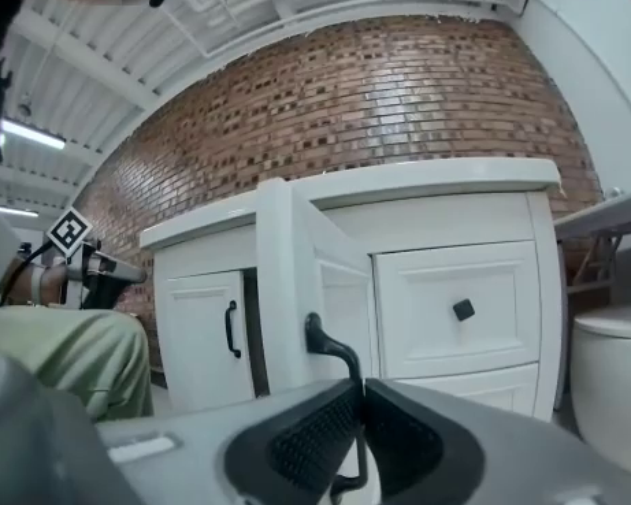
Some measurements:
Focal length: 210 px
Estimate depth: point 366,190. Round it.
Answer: 33 centimetres
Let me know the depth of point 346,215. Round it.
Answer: 37 centimetres
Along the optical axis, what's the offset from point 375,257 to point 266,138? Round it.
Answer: 77 centimetres
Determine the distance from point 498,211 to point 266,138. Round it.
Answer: 116 centimetres
